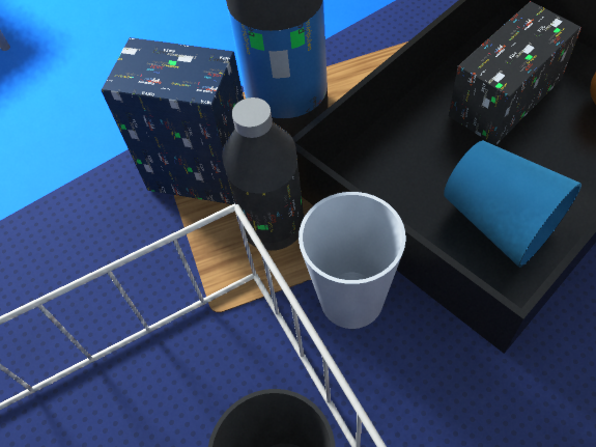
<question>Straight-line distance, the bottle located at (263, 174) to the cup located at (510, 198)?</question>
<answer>0.209 m</answer>
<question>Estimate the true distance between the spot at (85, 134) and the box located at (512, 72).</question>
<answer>1.502 m</answer>
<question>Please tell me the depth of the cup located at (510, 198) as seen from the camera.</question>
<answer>0.541 m</answer>
